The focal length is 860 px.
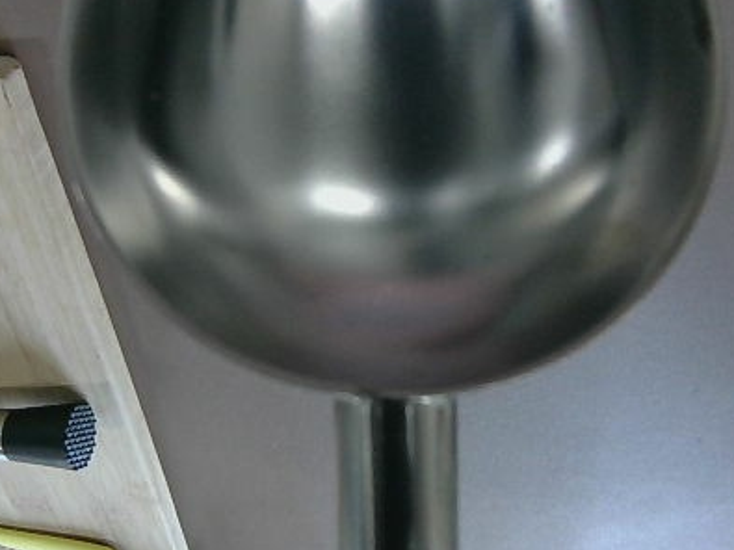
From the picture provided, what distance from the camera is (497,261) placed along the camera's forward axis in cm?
12.3

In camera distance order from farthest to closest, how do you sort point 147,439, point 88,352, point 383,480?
point 147,439, point 88,352, point 383,480

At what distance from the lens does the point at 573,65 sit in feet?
0.42

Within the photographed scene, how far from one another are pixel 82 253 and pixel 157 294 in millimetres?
244

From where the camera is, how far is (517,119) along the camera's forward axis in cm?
12.3

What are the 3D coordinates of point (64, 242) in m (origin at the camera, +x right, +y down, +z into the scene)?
(-0.124, -0.013, 0.346)

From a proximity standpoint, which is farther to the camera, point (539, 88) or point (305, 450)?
point (305, 450)

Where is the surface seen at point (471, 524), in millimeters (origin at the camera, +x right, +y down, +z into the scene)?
(56, 136, 473)

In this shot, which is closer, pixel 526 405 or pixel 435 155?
pixel 435 155

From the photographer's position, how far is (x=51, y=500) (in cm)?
46.1

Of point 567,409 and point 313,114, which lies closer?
point 313,114

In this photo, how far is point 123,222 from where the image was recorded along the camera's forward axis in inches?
5.12

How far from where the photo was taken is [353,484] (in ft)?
0.37

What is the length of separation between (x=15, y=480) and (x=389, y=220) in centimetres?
40.1

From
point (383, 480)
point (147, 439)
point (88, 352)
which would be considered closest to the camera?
point (383, 480)

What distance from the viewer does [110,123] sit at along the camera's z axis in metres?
0.13

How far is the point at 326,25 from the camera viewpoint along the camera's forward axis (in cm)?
11.9

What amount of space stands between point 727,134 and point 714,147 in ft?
0.06

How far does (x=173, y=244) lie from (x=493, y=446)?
12.90 inches

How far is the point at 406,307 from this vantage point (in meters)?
0.12

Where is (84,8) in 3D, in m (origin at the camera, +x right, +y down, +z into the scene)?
(-0.044, -0.042, 0.132)

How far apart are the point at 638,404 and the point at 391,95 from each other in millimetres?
317
